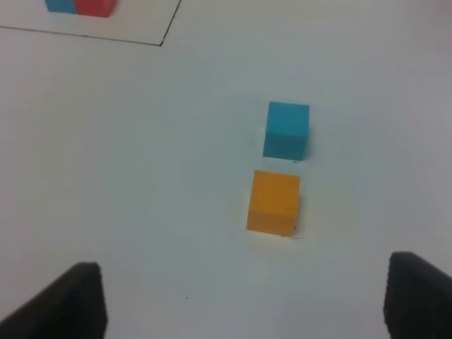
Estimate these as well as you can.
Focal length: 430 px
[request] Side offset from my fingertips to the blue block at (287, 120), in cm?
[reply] 6 cm to the right
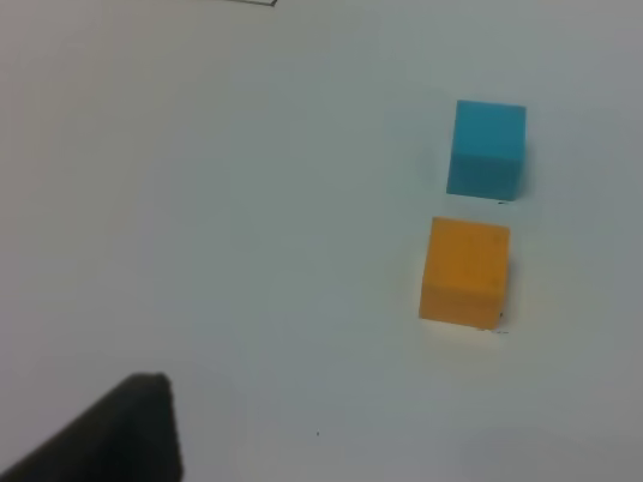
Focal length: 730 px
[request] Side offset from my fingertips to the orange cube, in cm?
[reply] 4 cm to the right
